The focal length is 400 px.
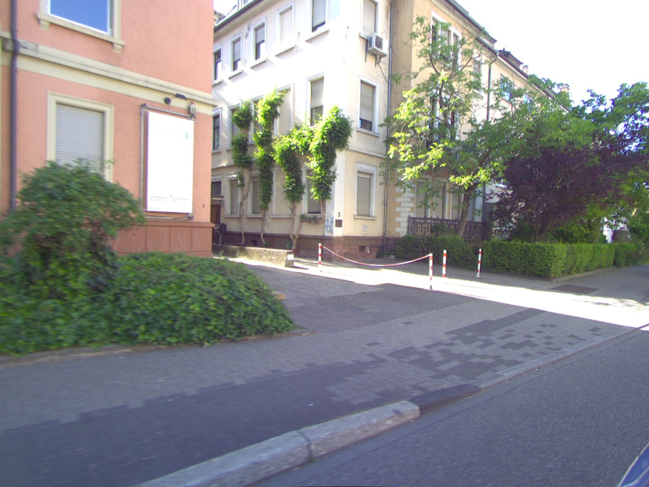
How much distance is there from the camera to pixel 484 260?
628 inches

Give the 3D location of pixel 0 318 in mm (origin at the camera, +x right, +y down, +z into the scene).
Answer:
(-3497, 776, 4532)

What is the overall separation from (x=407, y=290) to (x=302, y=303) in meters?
3.11

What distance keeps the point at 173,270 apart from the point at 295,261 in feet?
33.0

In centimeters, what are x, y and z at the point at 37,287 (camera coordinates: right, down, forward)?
(-353, 52, 512)

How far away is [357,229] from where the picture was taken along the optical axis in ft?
56.7

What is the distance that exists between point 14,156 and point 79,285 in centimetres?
600

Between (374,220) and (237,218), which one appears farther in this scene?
(237,218)

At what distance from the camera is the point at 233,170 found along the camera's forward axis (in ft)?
72.3

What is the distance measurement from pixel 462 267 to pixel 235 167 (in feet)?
42.5

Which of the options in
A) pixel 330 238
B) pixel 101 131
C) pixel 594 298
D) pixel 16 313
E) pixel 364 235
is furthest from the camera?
pixel 364 235

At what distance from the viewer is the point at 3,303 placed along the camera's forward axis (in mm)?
4778

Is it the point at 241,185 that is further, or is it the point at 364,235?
the point at 241,185

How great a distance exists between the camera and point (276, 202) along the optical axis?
755 inches

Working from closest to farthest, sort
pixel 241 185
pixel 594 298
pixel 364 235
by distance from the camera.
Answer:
pixel 594 298 → pixel 364 235 → pixel 241 185

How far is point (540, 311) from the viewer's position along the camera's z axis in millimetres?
8038

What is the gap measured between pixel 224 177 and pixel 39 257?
18.2 meters

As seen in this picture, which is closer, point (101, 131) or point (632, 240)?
point (101, 131)

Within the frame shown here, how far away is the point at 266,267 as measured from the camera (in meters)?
13.7

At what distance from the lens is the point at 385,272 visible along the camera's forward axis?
1321 centimetres

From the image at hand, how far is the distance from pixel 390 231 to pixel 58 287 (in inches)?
578

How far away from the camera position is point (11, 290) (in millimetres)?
5187

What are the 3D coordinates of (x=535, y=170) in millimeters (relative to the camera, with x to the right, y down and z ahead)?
(7133, -2377, 13293)
